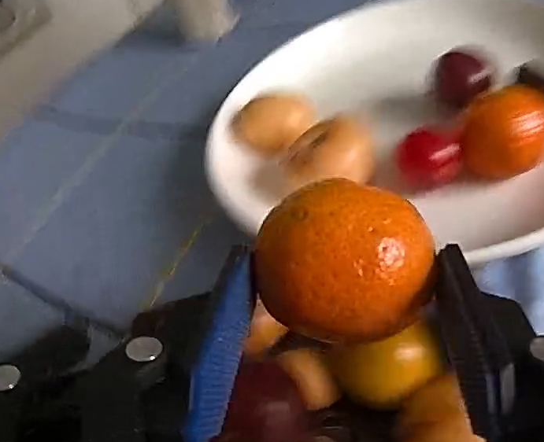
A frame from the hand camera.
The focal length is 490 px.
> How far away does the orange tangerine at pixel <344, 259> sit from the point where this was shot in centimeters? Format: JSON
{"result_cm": 10.7}
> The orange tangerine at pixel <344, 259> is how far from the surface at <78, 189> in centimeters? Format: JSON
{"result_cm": 31.3}
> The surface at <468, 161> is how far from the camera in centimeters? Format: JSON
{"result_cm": 21.4}
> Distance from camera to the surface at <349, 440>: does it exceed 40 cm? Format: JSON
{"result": false}
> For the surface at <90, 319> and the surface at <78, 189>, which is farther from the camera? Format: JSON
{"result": "surface at <78, 189>"}
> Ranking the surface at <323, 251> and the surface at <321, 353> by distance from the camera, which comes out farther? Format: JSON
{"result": "surface at <321, 353>"}
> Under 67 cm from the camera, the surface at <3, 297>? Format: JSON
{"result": true}
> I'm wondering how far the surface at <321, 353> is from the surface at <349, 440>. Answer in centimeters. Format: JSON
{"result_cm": 3.8}
